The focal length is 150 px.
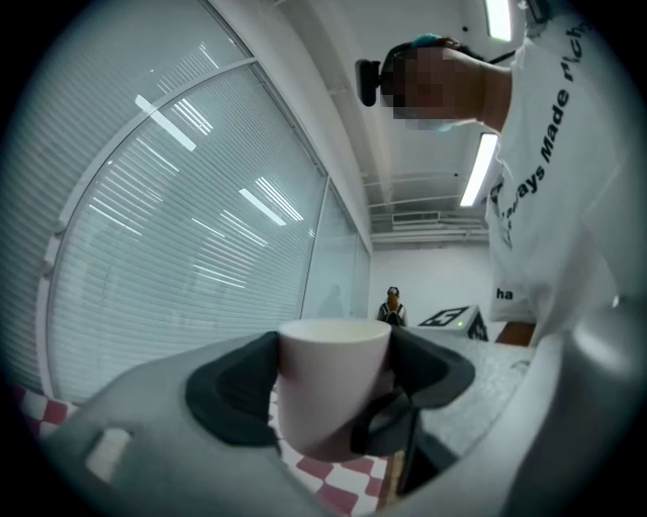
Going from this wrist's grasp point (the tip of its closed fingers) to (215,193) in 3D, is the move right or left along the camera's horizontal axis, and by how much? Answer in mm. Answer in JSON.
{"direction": "left", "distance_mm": 455}

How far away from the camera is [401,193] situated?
9.564 feet

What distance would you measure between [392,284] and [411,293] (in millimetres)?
467

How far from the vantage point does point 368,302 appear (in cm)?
325.1

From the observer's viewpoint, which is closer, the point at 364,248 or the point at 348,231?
the point at 348,231

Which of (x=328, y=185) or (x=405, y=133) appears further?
(x=405, y=133)

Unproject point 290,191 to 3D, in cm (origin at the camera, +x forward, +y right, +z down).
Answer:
(95.4, -24.4, -43.7)

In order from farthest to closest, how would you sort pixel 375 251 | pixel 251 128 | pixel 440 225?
pixel 375 251 > pixel 440 225 > pixel 251 128

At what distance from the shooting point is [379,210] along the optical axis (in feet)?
11.456

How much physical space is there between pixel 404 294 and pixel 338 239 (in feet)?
7.648

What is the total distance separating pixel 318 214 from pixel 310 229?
0.667 feet

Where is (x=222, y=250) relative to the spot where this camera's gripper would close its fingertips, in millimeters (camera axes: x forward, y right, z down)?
(439, -431, -77)

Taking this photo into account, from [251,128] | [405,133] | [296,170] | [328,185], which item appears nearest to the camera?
[251,128]

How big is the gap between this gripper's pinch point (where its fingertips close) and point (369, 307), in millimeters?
3394

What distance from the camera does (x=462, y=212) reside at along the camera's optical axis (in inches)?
109.27

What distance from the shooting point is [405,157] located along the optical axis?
220.3cm

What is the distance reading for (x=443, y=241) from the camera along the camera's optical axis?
3221 millimetres

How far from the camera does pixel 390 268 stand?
3432mm

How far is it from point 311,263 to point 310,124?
50.63 inches

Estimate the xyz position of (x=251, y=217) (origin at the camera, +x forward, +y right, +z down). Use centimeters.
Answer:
(67.9, -36.6, -19.0)

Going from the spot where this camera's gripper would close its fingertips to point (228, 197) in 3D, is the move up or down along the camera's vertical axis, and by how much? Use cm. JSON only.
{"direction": "up", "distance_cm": 30.9}

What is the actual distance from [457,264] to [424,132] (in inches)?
111.31

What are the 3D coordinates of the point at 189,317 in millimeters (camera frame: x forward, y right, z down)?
(409, -486, 215)

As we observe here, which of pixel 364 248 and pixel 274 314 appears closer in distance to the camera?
pixel 274 314

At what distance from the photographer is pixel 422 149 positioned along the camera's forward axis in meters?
1.999

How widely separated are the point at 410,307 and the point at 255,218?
10.919 ft

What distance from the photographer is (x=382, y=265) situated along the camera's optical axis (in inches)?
139.01
